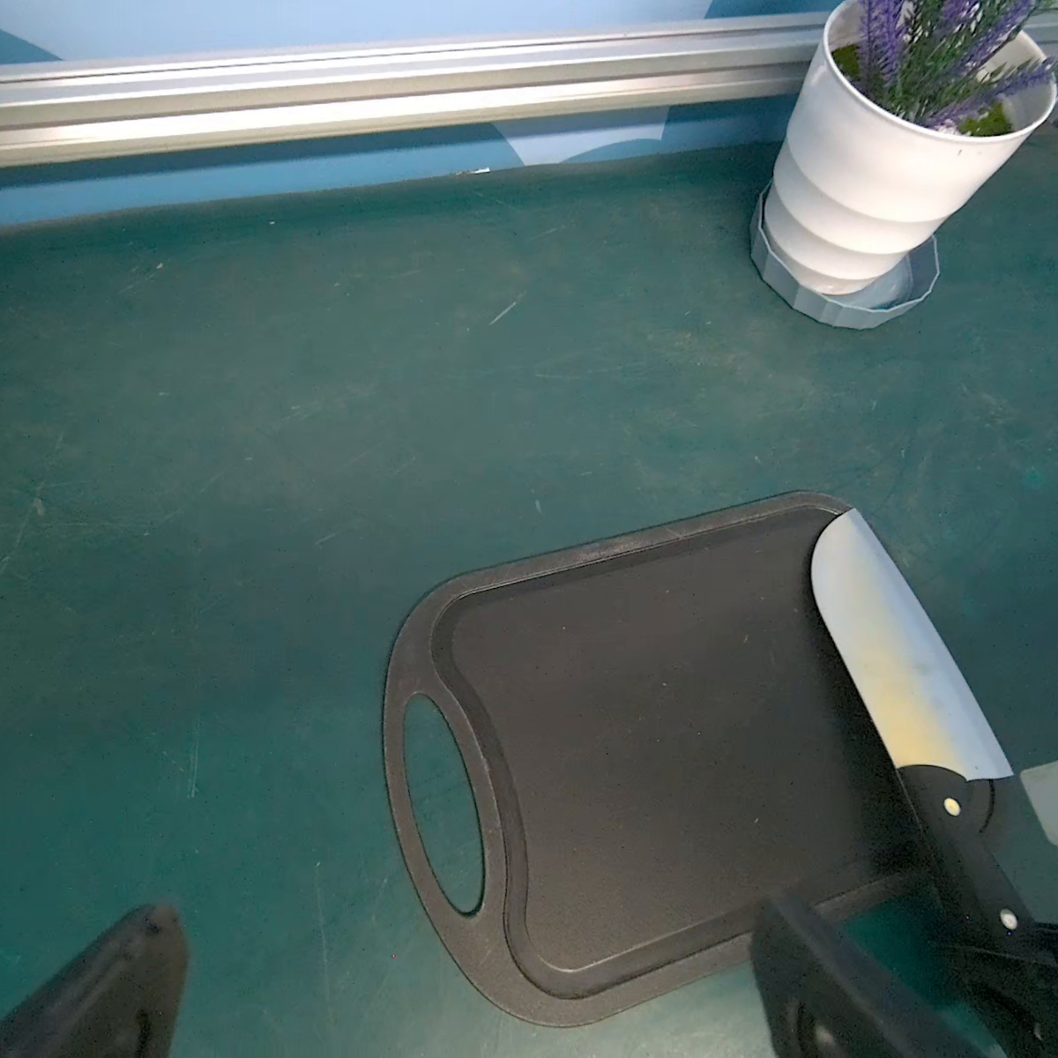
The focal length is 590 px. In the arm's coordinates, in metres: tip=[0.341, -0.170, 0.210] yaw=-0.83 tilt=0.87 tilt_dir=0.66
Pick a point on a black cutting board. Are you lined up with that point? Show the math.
Black cutting board: pixel (631, 674)
Where the gripper would land if it went straight down: (428, 850)
Error right in the image ≈ 0.103 m
Error up in the image ≈ 0.078 m
Image right, in the arm's axes = (cos(yaw), sin(yaw)) = (cos(-0.83), sin(-0.83)) = (0.675, -0.738)
Image up, in the arm's axes = (-sin(yaw), cos(yaw)) = (0.738, 0.675)
Move = error right * image right + error up * image up = 0.103 * (0.675, -0.738) + 0.078 * (0.738, 0.675) = (0.127, -0.023) m
New position = tip + move = (0.341, -0.170) + (0.127, -0.023) = (0.468, -0.193) m
Length of the move = sqrt(0.127^2 + (-0.023)^2) = 0.129 m
Lined up (within 0.02 m)? 0.129 >= 0.02, so no
